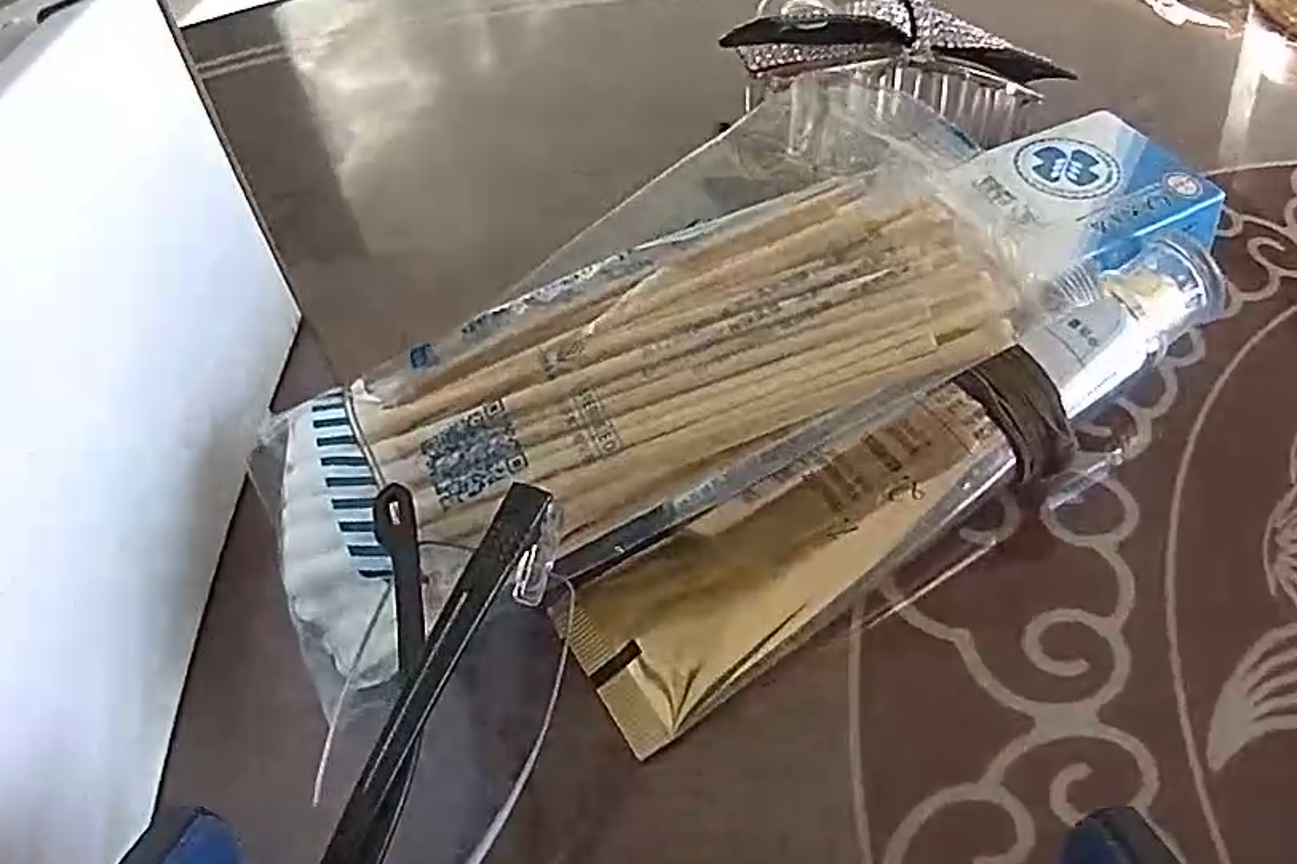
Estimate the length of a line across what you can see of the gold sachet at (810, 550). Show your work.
Actual span: about 7.6 cm
Opposite edges: (593, 683), (1000, 435)
Span in pixels = sqrt((1000 - 593)^2 + (683 - 435)^2) = 477 px
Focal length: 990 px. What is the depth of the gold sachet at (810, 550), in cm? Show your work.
Depth = focal length * actual span / span in pixels = 990 * 7.6 / 477 = 15.8 cm
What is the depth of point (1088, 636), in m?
0.15
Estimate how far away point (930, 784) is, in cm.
14.0
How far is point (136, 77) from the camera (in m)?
0.15
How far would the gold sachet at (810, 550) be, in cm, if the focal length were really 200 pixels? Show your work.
Depth = focal length * actual span / span in pixels = 200 * 7.6 / 477 = 3.2 cm
